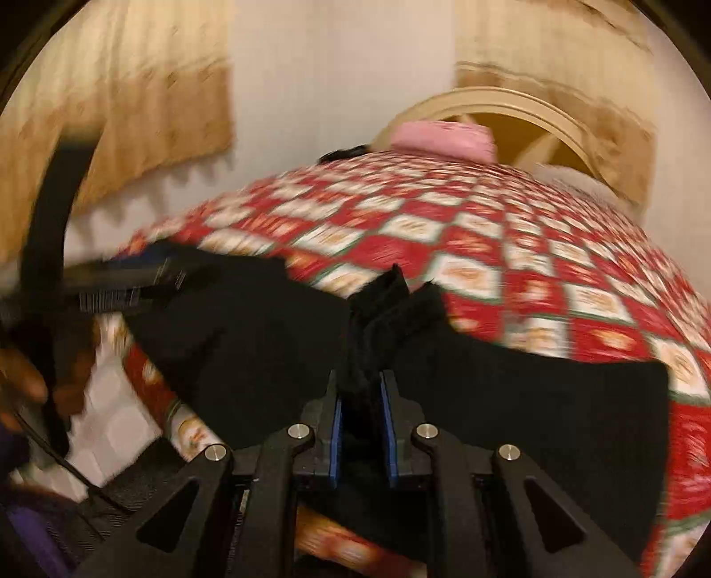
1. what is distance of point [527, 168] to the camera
Roughly 125.2 centimeters from the viewpoint.
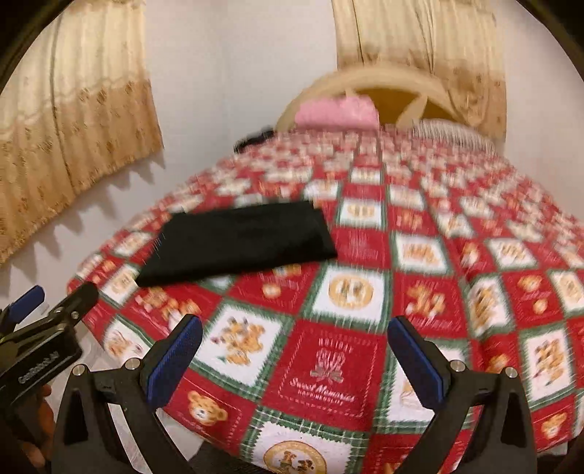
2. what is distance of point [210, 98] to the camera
Roughly 158.0 centimeters from the viewpoint.
